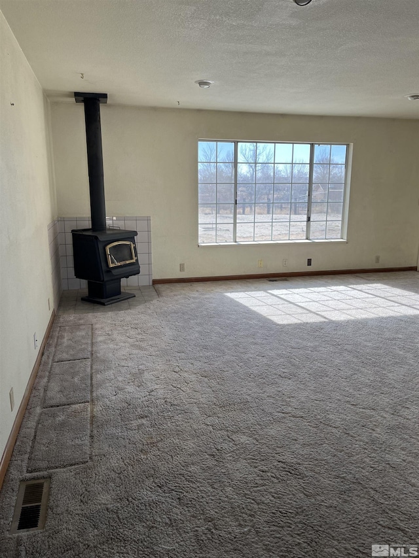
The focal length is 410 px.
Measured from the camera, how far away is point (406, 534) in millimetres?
1609

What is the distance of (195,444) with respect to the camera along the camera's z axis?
7.13 ft

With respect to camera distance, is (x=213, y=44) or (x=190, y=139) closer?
(x=213, y=44)

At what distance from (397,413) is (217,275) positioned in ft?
12.5

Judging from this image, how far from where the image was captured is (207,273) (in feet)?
19.6

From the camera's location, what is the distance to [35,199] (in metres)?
3.46

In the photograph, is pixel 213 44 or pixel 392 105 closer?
pixel 213 44

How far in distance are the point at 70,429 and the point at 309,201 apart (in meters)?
5.00

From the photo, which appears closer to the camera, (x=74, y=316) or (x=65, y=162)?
(x=74, y=316)

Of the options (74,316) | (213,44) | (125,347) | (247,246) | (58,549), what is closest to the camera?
(58,549)

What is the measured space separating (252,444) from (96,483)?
31.9 inches

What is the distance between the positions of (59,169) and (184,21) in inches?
123

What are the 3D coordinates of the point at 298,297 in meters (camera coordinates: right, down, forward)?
(1.12, 0.23, 5.11)

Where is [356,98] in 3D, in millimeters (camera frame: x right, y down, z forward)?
(1718, -2112, 4742)

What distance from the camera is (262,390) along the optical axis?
9.02ft

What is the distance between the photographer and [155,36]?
9.18 feet

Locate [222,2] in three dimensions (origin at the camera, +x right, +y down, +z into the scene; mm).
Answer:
(75, -1550, 2271)

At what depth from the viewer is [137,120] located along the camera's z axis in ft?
17.4

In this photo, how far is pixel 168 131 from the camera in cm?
543

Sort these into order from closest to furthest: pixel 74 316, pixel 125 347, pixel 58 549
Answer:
pixel 58 549 → pixel 125 347 → pixel 74 316

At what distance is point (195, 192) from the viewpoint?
568cm

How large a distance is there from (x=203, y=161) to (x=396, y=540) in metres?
4.98

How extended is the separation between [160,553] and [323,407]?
1377 mm
